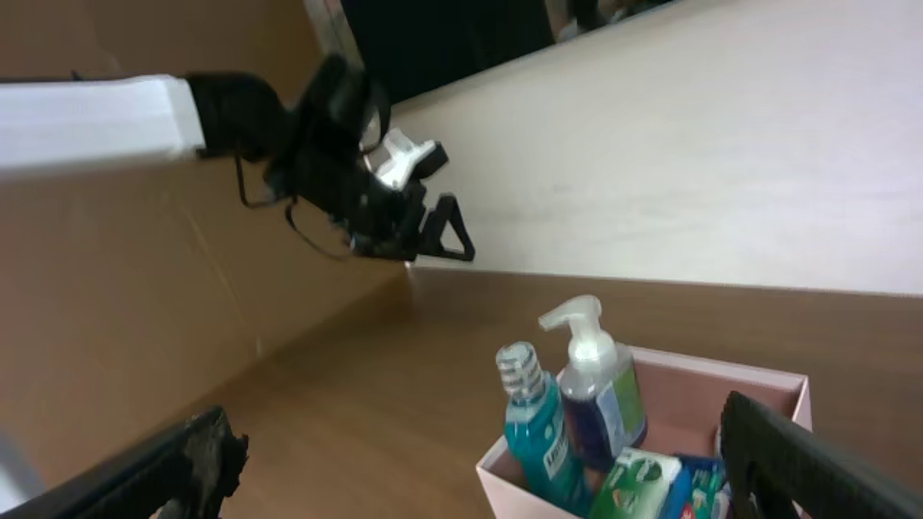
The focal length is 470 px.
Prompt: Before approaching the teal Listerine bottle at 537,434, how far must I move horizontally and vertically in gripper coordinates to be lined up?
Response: Move 6.0 centimetres to the right and 19.9 centimetres down.

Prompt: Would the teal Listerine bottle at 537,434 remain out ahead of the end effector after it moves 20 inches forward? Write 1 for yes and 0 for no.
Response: 0

